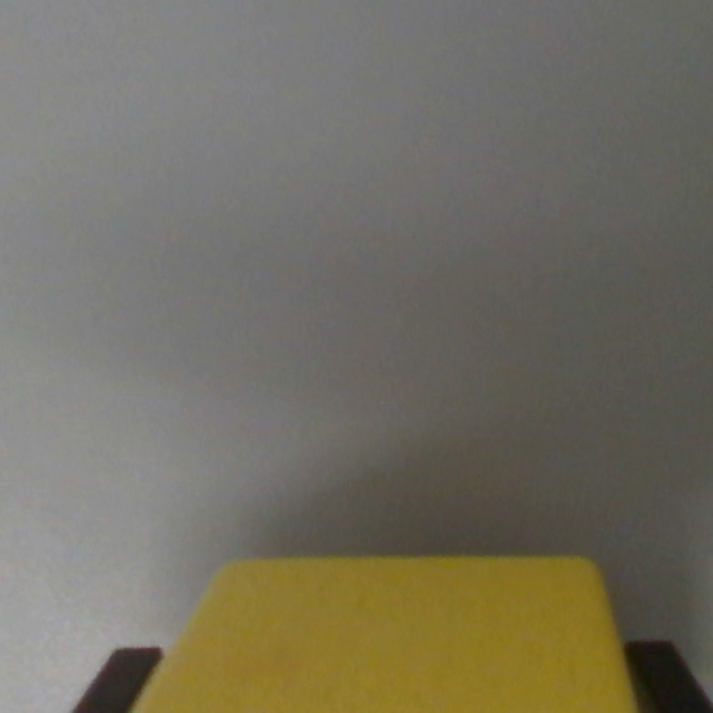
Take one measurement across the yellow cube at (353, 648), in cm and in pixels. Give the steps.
True size ≈ 4.4 cm
Edge pixels: (175, 648), (619, 648)
Size in the image = 619 - 175 = 444 px
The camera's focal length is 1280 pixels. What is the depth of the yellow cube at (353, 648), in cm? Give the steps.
Distance = focal length × true size / size in the image = 1280 × 4.4 / 444 = 12.7 cm
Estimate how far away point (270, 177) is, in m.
0.152
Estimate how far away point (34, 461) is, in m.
0.159
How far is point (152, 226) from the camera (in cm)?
15.4
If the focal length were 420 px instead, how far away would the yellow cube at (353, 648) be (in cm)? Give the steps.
Distance = focal length × true size / size in the image = 420 × 4.4 / 444 = 4.2 cm
